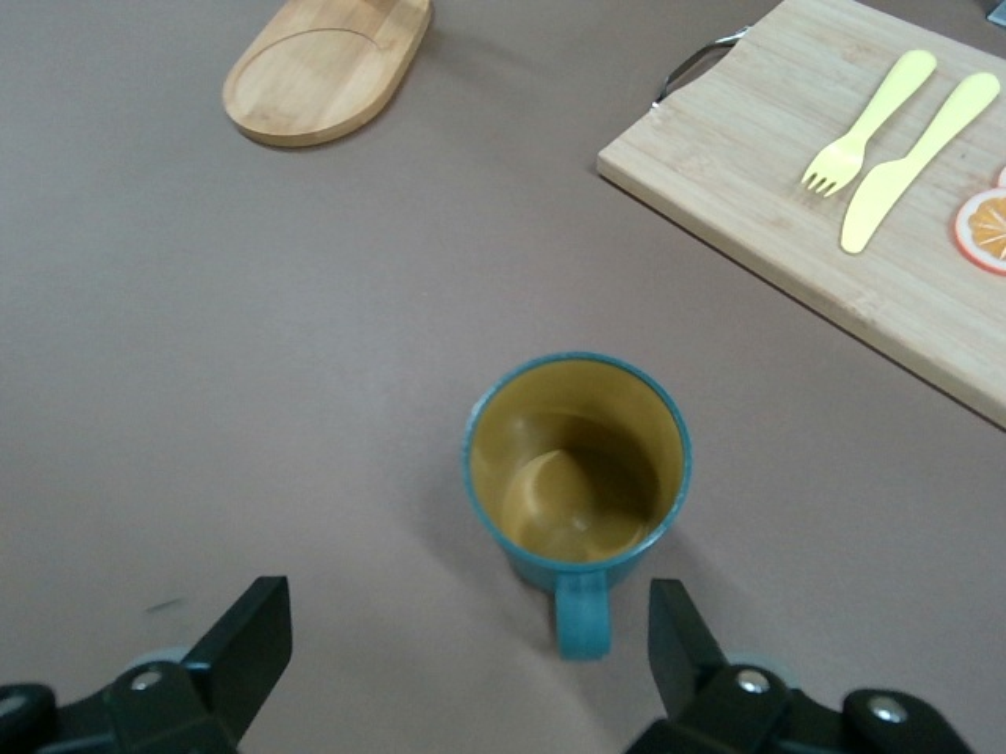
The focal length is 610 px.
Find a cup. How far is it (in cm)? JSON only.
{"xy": [577, 446], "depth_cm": 31.7}
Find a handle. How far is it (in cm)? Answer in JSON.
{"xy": [582, 592], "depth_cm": 21.1}
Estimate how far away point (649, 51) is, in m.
0.464
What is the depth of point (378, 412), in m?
0.343
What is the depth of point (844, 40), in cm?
42.6
